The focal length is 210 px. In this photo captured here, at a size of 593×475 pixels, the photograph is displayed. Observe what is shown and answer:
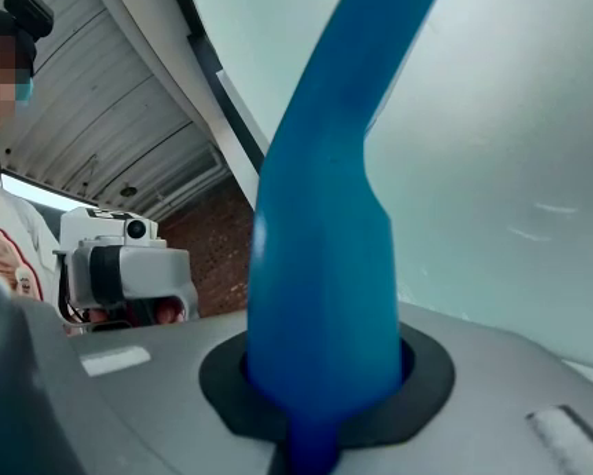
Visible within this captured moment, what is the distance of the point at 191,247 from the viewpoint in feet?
9.762

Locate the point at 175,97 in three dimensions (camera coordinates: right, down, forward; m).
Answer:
(-1.123, -1.141, 1.464)

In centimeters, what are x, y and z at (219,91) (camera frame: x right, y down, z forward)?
(-43.9, -73.1, 90.5)

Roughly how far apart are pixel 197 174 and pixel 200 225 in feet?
2.379

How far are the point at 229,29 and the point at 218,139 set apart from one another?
139.4 centimetres

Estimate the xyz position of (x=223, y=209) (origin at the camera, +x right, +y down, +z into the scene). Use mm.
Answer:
(-1054, -368, 2965)

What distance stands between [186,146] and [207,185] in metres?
0.609

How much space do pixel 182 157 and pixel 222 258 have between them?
1455 mm

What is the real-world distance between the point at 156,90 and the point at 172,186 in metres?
1.657

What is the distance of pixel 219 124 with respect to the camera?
186.7 cm

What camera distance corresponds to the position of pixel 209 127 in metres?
1.900

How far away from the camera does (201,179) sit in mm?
2608

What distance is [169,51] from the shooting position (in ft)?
3.247

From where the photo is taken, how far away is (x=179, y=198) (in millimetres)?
2747

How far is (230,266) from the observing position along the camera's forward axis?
9.585 ft

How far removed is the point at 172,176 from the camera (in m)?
2.796

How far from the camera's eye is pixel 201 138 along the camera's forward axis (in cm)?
241.0
